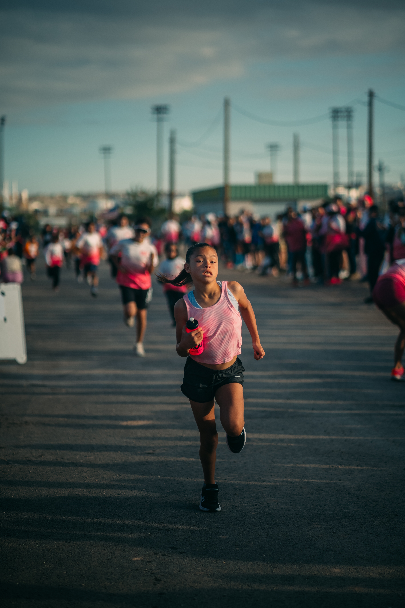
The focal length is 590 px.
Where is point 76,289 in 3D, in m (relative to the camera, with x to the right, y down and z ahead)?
(-3.88, -0.45, 18.31)

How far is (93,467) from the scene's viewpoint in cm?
459

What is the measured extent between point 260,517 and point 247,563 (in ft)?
1.81

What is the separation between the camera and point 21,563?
10.5 feet

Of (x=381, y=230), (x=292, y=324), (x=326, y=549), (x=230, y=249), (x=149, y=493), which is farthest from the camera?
(x=230, y=249)

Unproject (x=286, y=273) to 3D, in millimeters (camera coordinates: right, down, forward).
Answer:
(2879, -1045, 20408)

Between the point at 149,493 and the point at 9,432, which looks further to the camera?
the point at 9,432

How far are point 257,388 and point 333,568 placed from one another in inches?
145

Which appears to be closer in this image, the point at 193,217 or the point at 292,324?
the point at 292,324

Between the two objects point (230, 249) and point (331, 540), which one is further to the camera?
point (230, 249)

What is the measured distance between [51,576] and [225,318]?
5.78ft

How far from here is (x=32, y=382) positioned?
7.33m

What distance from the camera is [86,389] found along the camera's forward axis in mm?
6949

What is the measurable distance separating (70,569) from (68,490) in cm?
106

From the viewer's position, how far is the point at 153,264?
8.61 meters

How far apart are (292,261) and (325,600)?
48.7 ft

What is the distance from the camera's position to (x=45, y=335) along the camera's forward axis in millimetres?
10678

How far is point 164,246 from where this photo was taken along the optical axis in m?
9.49

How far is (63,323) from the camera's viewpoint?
11818mm

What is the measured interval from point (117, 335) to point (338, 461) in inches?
249

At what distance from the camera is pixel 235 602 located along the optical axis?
284cm

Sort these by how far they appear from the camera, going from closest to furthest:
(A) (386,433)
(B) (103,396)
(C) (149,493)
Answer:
(C) (149,493) < (A) (386,433) < (B) (103,396)

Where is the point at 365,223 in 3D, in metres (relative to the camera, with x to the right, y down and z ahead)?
(3.72, -1.83, 13.53)
